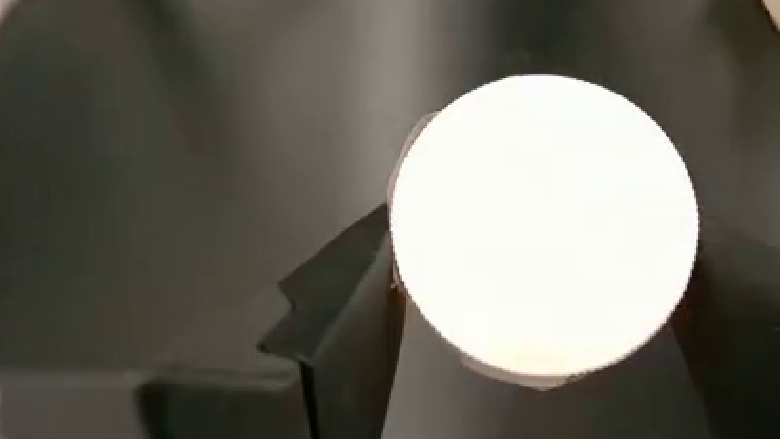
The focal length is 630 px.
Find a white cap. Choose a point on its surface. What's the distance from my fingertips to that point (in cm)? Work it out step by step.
Where the fingertips would meet: at (545, 235), depth ≈ 10.9 cm
White cap: at (542, 216), depth ≈ 8.9 cm
Ahead = object depth - fingertip depth = 8.9 - 10.9 = -2.0 cm
Right of the fingertips ≈ -0.2 cm
Down from the fingertips ≈ -0.6 cm
Distance = √(ahead² + right² + down²) = √((-2.0)² + (-0.2)² + (-0.6)²) = 2.1 cm
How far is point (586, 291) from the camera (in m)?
0.086
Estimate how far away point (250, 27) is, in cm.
38.5
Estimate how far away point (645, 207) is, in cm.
8.9
